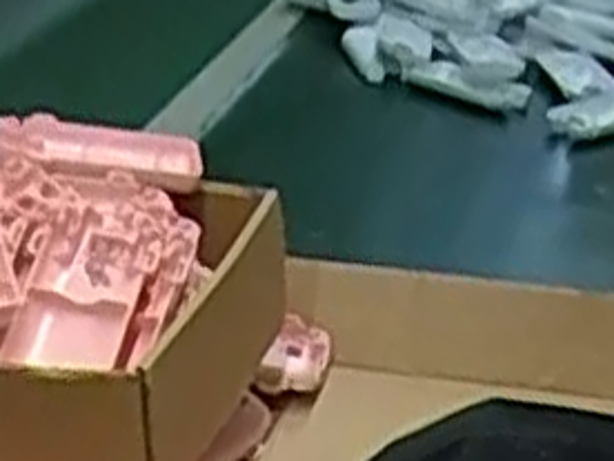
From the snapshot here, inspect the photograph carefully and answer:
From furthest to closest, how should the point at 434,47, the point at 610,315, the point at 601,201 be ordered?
the point at 434,47, the point at 601,201, the point at 610,315

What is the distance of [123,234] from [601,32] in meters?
0.840

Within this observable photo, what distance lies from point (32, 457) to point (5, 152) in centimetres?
16.5

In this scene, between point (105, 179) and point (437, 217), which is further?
point (437, 217)

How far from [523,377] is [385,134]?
475mm

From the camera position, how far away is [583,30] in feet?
4.525

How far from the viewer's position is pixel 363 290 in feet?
2.622

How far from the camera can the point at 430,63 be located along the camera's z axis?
4.238 ft

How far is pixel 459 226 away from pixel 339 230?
0.325 ft

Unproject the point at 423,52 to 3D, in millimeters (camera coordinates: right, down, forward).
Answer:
(99, -151, 1306)

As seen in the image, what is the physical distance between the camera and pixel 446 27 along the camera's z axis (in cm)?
134.2

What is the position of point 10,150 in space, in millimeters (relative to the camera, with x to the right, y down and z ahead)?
(-135, -36, 702)

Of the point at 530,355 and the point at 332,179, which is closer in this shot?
the point at 530,355

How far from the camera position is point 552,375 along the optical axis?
30.87 inches

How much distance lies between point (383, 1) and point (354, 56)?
0.347 ft

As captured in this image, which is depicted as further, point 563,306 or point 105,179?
point 563,306

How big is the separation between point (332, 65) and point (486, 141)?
0.608 feet

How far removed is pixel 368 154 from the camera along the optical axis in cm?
121.4

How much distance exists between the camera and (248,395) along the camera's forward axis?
2.404 ft

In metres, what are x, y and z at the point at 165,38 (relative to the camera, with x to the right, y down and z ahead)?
(-0.135, -0.183, 1.476)

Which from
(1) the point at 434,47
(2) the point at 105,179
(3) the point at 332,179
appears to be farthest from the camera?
(1) the point at 434,47

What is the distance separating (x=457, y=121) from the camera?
123.2 cm

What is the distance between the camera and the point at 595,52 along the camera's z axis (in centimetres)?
133.3
